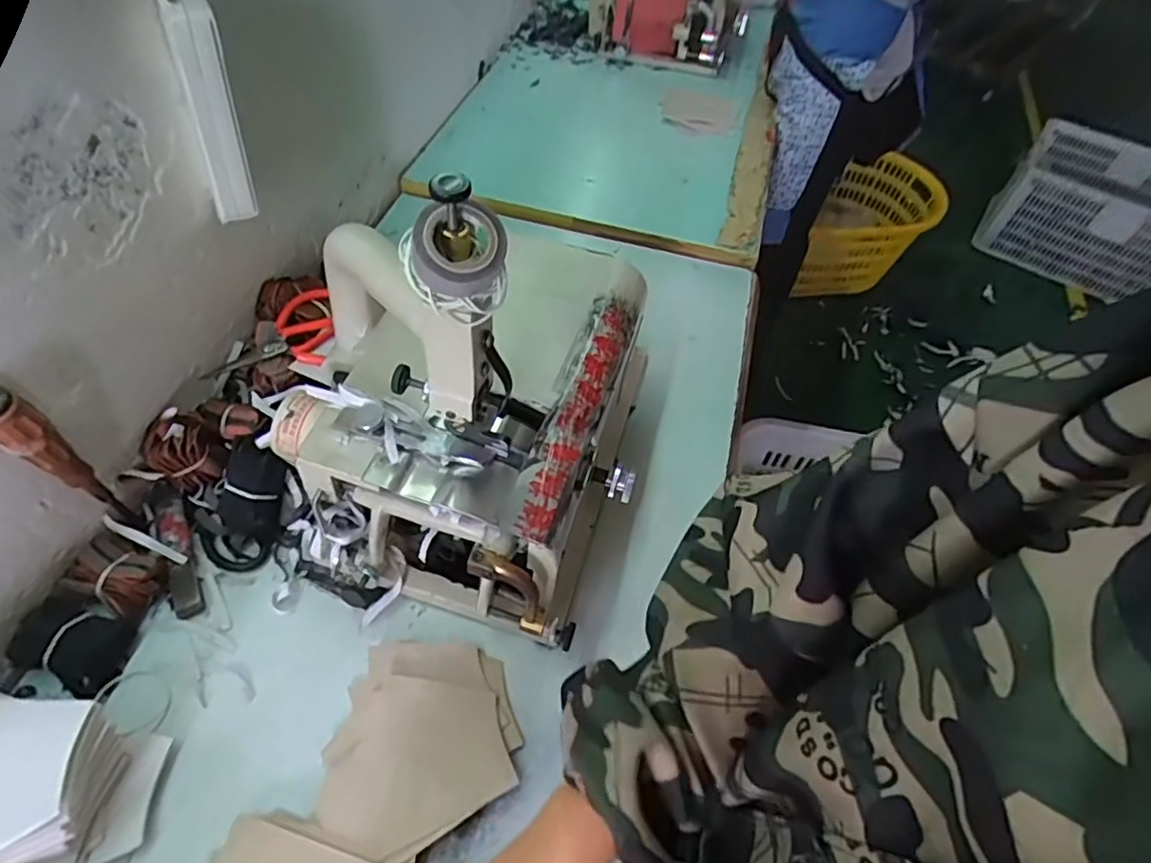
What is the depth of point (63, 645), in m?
0.511
